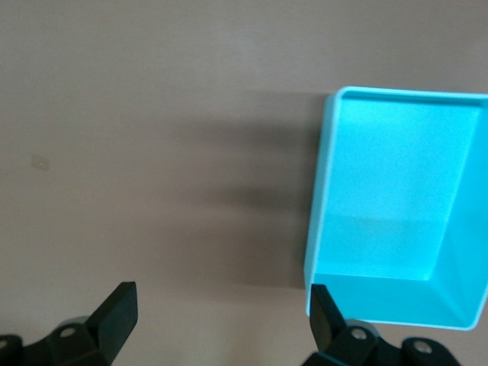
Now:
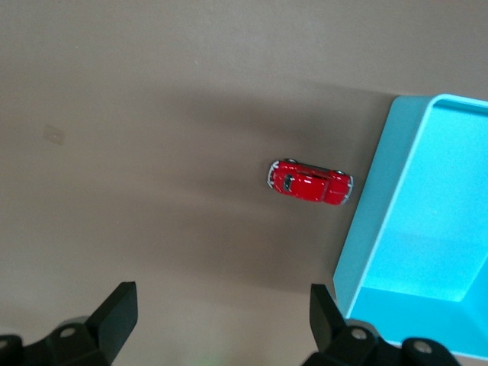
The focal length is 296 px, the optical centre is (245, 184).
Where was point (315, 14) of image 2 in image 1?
[245, 35]
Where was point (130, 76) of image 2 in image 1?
[98, 105]
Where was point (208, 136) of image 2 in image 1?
[170, 149]
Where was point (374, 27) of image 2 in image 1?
[297, 38]
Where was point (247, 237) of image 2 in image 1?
[218, 237]
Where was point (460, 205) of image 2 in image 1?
[408, 187]
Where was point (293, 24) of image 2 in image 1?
[227, 45]
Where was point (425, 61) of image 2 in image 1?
[347, 62]
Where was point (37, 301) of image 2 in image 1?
[39, 318]
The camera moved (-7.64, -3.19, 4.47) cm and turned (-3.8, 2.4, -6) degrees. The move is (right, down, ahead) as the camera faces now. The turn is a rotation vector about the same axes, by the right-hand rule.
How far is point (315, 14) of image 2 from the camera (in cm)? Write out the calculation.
Match in image 1: (245, 35)
Lens distortion: small
Corrected for the turn = (245, 35) rotated by (3.8, -2.4, 6) degrees = (250, 10)
Disparity in x = 250 - 315 = -65 px
Pixels from centre = 250 - 245 = 5 px
Depth = (focal length * move right - pixels from centre * move ahead) / disparity = (296 * (-7.64) - 5 * 4.47) / (-65) = (-2261.44 - 22.35) / (-65) = -2283.79 / (-65) = 35.1 cm
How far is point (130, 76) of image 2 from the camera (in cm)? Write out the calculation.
Match in image 1: (98, 105)
Lens distortion: small
Corrected for the turn = (98, 105) rotated by (3.8, -2.4, 6) degrees = (89, 65)
Disparity in x = 89 - 130 = -41 px
Pixels from centre = 89 - 245 = -156 px
Depth = (focal length * move right - pixels from centre * move ahead) / disparity = (296 * (-7.64) - (-156) * 4.47) / (-41) = (-2261.44 - (-697.32)) / (-41) = -1564.12 / (-41) = 38.1 cm
